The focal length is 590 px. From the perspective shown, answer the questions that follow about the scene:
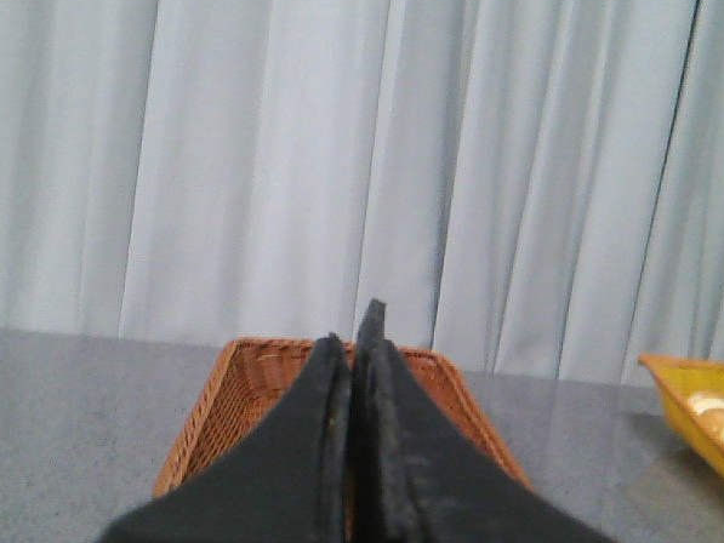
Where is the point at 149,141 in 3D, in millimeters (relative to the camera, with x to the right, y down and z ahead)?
(-276, -169, 768)

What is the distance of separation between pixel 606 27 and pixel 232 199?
1.804 feet

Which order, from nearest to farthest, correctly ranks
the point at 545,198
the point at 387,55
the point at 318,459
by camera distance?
the point at 318,459, the point at 387,55, the point at 545,198

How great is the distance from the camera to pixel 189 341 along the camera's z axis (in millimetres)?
828

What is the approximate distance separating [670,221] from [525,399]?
329 millimetres

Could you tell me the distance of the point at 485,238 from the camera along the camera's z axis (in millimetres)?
823

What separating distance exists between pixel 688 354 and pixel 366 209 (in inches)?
20.84

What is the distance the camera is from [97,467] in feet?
1.637

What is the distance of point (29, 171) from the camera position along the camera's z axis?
2.516 feet

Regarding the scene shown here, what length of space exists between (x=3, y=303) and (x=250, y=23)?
495 mm

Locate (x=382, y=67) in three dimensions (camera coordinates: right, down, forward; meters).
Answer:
(0.027, -0.267, 0.768)

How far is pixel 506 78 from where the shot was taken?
0.781m

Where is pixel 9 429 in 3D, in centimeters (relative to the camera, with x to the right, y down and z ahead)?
(-31.7, 14.2, 54.5)

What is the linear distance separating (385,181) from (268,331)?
26.3cm

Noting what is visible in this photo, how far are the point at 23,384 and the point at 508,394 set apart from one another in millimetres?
572

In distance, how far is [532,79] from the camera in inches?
31.07

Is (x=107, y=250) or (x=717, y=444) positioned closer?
(x=717, y=444)

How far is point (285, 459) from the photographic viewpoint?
74 mm

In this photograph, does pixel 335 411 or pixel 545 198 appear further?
pixel 545 198

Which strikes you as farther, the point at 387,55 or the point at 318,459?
the point at 387,55

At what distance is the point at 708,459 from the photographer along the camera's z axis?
1.947 ft

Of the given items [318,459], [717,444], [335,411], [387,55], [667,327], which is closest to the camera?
[318,459]

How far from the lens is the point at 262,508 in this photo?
62 mm
